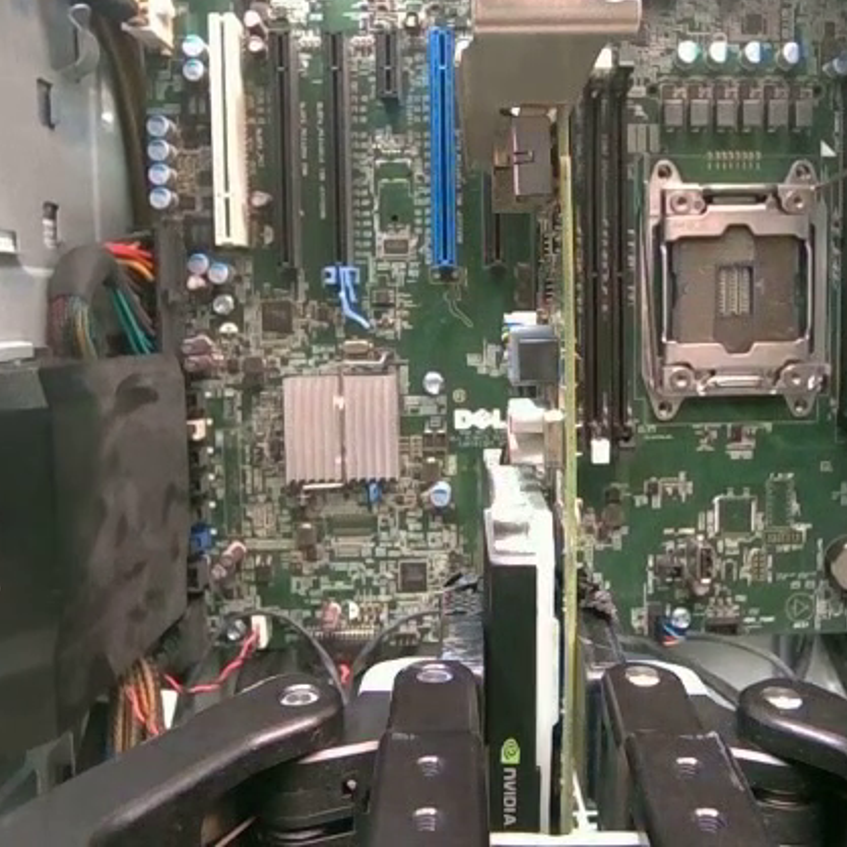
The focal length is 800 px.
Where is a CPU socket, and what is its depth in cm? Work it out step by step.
Position in the image: (734, 252)
Opposite edges: (732, 184), (736, 395)
Size in the image = √((736 - 732)² + (395 - 184)²) = 211 px
Actual size ≈ 8.4 cm
Distance from the camera = focal length · actual size / size in the image = 800 · 8.4 / 211 = 31.8 cm
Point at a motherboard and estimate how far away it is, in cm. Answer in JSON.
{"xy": [368, 289], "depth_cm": 31.7}
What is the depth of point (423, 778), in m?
0.082
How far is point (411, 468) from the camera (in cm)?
32.2
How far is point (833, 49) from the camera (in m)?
0.316
